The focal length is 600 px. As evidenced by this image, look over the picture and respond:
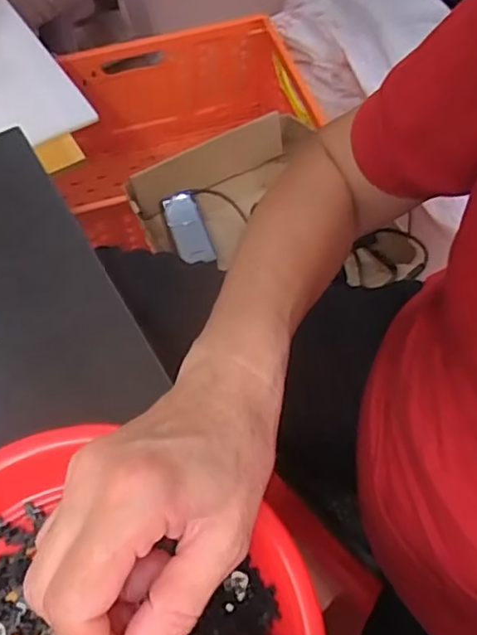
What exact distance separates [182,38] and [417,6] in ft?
1.78

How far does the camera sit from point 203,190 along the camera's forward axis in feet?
3.06

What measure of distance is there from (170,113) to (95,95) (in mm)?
185

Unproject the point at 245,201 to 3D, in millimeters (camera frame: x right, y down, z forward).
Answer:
(12, -186, 949)

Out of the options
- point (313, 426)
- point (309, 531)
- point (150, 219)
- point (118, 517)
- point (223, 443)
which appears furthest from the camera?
point (150, 219)

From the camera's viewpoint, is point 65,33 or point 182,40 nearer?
point 182,40

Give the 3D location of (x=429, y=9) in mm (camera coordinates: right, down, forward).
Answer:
(429, -694, 1344)

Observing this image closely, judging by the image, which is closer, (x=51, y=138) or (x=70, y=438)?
(x=70, y=438)

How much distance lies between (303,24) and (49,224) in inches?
42.24

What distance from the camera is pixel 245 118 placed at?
150.7 centimetres

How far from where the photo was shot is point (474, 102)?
29.3 cm

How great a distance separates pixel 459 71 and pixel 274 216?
0.12m

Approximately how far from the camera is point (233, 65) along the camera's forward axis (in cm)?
134.9

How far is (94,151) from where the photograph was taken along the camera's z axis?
1.43 m

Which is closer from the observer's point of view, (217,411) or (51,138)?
(217,411)

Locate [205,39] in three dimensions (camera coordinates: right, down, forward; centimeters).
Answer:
(-7.1, -59.0, 126.1)

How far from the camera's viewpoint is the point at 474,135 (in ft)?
0.98

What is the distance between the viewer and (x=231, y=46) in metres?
1.30

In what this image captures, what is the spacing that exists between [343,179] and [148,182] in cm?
56.6

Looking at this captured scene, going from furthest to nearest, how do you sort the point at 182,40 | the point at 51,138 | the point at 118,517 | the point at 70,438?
the point at 182,40
the point at 51,138
the point at 70,438
the point at 118,517

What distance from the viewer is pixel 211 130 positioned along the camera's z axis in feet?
4.95

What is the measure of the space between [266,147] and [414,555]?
2.307ft

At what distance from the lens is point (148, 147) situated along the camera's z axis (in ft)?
4.89
